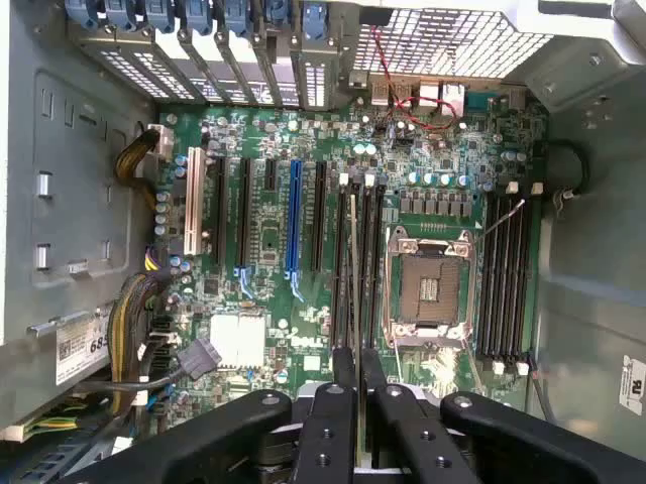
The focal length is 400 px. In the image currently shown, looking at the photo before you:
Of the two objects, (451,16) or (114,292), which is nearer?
(451,16)

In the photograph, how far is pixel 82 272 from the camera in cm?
24.3

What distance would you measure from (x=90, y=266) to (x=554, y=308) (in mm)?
341

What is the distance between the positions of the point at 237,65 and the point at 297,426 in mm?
218

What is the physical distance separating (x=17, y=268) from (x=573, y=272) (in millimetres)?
352

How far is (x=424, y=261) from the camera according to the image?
32.9 cm

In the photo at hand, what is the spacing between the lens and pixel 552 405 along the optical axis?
0.315m

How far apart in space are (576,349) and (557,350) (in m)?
0.023

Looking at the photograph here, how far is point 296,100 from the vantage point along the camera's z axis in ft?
1.032

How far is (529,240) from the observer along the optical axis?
1.080 ft

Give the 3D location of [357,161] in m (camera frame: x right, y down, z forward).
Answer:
(0.029, -0.069, 0.325)

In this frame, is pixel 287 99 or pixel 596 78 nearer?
pixel 596 78

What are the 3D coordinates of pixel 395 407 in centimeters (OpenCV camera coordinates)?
(1.8, 4.0, 9.8)

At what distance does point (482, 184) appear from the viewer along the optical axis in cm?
32.3

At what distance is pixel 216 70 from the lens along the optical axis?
25.3 cm

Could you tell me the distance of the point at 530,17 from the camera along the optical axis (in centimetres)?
18.8

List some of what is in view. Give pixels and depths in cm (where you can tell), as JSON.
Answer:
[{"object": "ram", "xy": [354, 272]}, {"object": "blue expansion socket", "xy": [293, 217], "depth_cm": 31.9}, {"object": "processor socket", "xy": [430, 286], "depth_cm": 33.0}]

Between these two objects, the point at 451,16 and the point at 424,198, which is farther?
the point at 424,198
